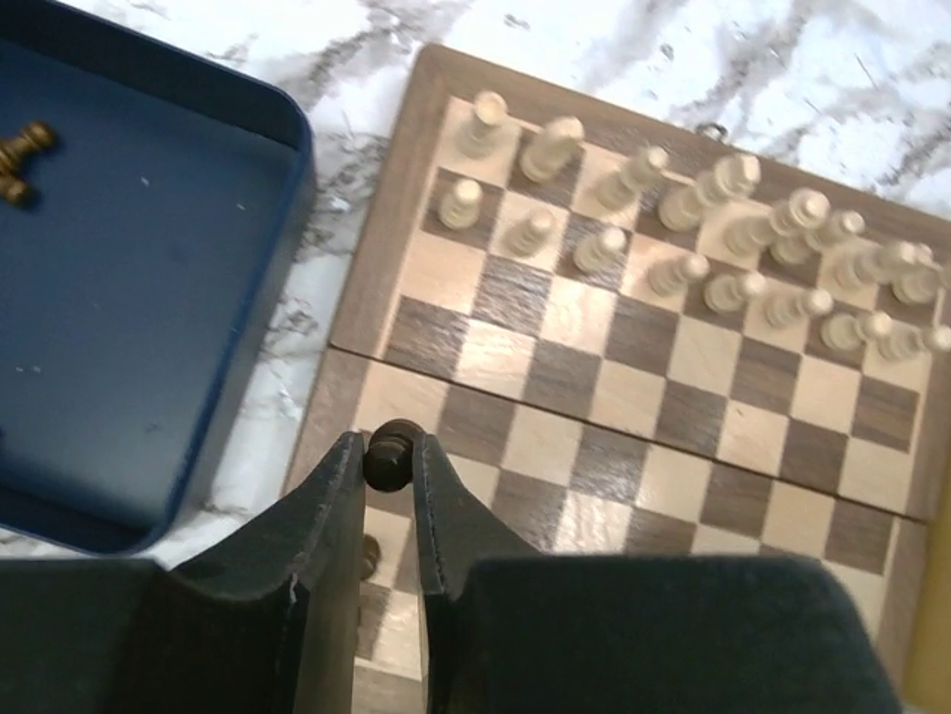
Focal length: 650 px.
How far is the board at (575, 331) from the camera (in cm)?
29.9
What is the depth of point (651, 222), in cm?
29.0
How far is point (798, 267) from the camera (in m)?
0.30
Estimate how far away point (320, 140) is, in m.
0.30
